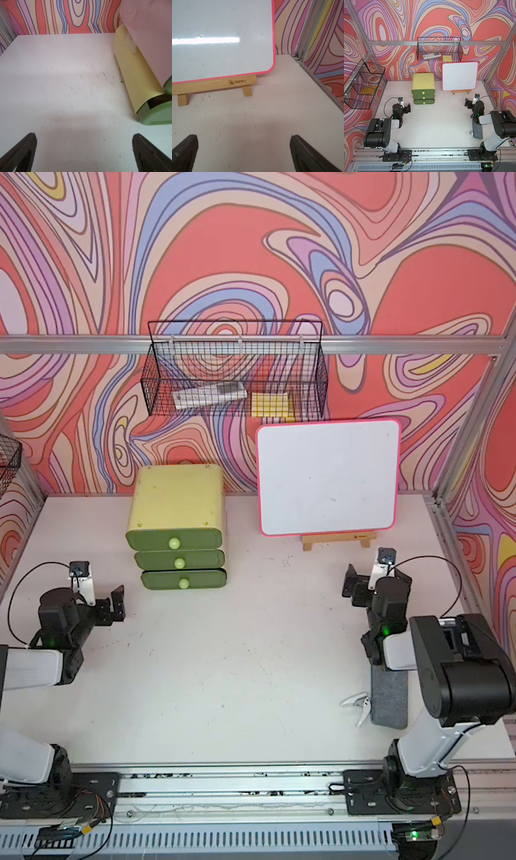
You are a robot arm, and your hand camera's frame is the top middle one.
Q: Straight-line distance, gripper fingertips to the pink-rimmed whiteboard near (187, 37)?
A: It's 0.209 metres.
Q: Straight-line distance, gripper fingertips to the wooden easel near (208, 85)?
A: It's 0.156 metres.
